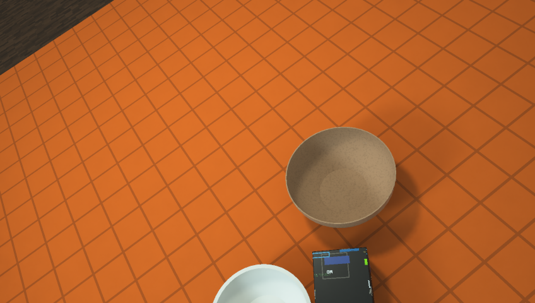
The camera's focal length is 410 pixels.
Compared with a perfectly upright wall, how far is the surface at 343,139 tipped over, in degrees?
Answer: 26
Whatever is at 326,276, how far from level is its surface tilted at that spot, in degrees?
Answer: 0
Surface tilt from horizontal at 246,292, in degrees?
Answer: 40
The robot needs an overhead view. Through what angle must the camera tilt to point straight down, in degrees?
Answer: 35
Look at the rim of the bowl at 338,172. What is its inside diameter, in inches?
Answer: 4.7
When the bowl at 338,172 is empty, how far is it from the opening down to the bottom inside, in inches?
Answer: 1.8
